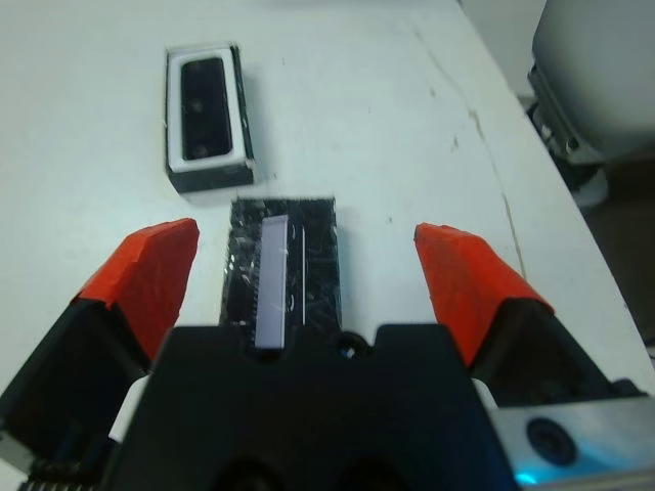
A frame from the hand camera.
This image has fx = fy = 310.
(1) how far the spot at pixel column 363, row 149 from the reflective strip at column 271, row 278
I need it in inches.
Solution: I get 4.5 in.
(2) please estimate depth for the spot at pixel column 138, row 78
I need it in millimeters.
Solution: Maybe 234 mm.
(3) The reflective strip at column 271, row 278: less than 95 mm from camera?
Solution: No
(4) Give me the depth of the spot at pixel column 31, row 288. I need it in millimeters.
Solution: That's 171 mm.
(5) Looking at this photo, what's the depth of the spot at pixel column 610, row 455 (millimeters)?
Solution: Roughly 42 mm from the viewpoint.
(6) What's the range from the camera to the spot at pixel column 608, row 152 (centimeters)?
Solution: Depth: 20.5 cm.
